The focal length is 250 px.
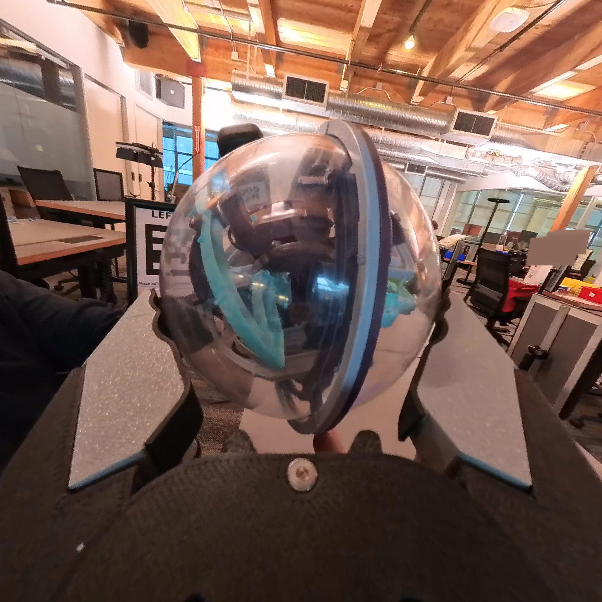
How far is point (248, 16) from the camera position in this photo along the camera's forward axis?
11.621 ft

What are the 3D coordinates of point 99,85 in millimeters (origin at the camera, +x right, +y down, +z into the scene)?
(-3198, -3417, 4010)

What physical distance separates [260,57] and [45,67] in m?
2.91

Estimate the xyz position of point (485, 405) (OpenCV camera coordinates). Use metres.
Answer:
(0.050, 0.028, 0.068)

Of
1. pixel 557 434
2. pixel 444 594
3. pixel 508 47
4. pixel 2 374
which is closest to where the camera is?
pixel 444 594

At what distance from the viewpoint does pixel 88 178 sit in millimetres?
4041

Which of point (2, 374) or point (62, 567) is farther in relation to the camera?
point (2, 374)

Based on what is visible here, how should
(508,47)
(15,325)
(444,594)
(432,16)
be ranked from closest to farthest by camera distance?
(444,594)
(15,325)
(432,16)
(508,47)

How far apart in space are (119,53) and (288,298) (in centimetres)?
656.7

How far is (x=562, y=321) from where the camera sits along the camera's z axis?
743 mm

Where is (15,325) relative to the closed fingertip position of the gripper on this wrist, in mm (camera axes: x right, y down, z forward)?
(-383, 47, 186)

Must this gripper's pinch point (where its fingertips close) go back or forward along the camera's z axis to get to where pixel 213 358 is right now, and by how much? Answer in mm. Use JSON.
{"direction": "back", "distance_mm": 45}

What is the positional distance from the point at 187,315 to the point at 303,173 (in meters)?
0.08

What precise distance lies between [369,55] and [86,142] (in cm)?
458.8

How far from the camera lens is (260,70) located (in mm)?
4180

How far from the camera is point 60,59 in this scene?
3.38 m

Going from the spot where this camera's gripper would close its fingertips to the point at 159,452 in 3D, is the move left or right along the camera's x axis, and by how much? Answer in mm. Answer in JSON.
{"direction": "left", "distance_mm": 33}

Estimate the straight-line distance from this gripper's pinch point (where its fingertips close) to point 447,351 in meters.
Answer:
0.09

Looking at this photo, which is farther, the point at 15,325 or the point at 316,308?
the point at 15,325

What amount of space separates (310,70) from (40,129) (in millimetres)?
4104

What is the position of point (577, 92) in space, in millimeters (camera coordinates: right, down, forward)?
(4395, -3313, 4016)

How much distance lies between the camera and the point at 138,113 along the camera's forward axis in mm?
4948

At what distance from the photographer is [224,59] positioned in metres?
4.31

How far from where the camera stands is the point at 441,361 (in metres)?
0.08

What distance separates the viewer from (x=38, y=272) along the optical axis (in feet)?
4.00

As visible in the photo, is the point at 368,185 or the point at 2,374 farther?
the point at 2,374

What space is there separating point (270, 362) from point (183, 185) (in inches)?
173.96
